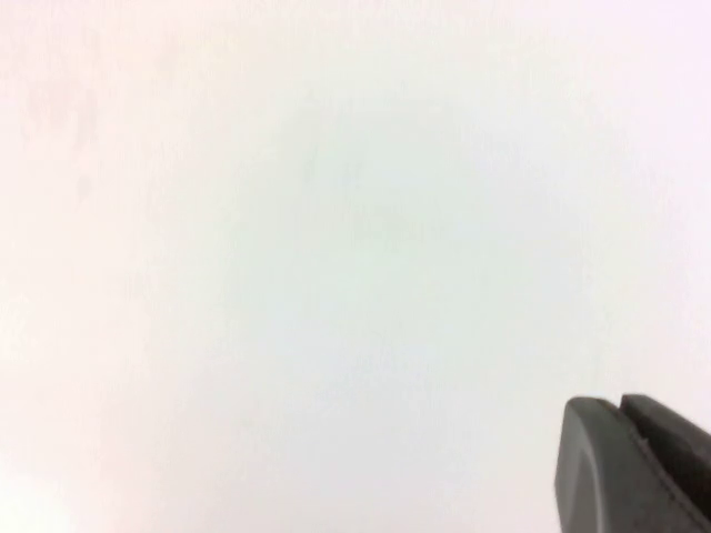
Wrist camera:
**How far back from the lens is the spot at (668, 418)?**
100 millimeters.

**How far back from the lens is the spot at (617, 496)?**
79 millimeters.

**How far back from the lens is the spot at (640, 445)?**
91 millimeters.

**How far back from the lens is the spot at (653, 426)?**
97 millimeters.

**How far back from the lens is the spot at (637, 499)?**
78 millimeters.

